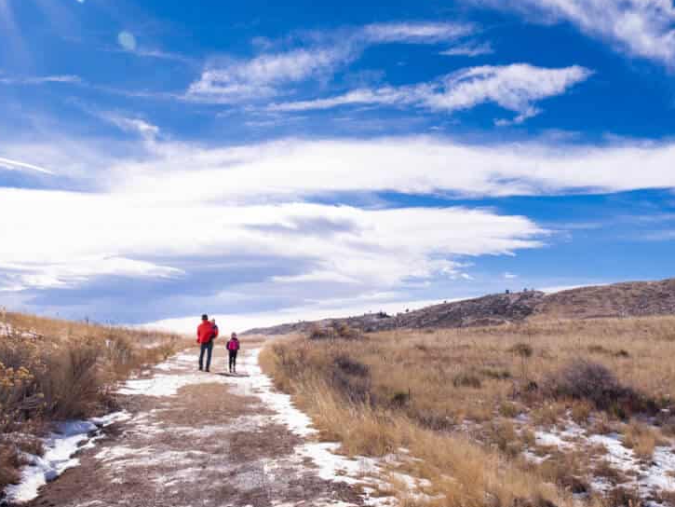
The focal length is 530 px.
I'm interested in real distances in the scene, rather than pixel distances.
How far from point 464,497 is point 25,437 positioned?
5852mm

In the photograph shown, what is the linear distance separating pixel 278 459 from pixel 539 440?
567cm

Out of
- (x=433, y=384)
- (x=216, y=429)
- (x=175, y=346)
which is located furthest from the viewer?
(x=175, y=346)

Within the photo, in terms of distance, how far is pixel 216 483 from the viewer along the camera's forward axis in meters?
6.57

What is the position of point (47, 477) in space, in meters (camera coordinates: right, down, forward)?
(-3.51, 2.72, 6.81)

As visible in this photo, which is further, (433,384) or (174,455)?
(433,384)

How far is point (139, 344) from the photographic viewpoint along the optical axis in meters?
28.2

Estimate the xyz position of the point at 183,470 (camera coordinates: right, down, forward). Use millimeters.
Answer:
(-1971, 2814, 7128)

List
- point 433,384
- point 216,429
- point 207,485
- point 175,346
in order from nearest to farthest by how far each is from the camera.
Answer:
point 207,485
point 216,429
point 433,384
point 175,346

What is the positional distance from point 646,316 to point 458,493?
4585 centimetres

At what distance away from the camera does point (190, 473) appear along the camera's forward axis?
6960mm

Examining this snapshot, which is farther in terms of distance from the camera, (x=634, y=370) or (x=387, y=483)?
(x=634, y=370)

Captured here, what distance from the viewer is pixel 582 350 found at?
21.2 metres

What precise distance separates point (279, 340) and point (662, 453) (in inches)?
1287

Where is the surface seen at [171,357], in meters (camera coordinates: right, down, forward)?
(-7.84, 4.97, 26.11)

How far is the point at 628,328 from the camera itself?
3208 centimetres

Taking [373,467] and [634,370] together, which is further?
[634,370]

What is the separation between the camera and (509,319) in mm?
55922

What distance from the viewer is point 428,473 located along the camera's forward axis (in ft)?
22.4

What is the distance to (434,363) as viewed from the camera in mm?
19907

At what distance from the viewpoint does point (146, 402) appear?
12.4 metres

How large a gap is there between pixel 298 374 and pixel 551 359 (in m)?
9.62

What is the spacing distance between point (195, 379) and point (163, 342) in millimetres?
18013
